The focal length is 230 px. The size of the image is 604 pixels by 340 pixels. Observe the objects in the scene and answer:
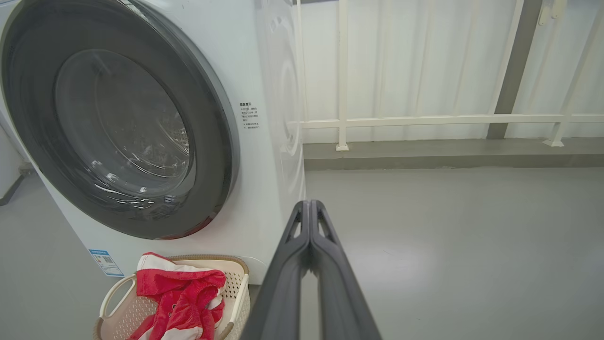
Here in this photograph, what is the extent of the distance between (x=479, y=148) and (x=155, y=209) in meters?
1.453

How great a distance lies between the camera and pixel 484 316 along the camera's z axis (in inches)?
19.37

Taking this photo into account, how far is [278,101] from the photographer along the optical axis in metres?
0.470

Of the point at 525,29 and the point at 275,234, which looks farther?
the point at 525,29

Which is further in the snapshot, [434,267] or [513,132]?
[513,132]

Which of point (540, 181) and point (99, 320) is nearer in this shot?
point (99, 320)

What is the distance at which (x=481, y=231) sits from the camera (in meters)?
0.737

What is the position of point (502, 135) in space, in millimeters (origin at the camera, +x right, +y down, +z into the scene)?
(1139, -175, 1264)

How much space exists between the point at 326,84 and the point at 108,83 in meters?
0.939

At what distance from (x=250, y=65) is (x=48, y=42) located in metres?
0.340

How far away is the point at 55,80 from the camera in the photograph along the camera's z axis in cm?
41.5

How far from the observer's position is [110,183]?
0.515 metres

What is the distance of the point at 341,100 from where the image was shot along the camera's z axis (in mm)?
1157

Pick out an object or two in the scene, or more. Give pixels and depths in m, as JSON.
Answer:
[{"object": "white railing", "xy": [424, 120], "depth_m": 1.166}]

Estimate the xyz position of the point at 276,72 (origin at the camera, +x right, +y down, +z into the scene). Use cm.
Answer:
(-4.5, -18.6, 45.4)

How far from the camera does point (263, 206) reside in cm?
48.6

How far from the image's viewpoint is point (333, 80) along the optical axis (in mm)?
1180

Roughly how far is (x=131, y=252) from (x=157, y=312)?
198 mm
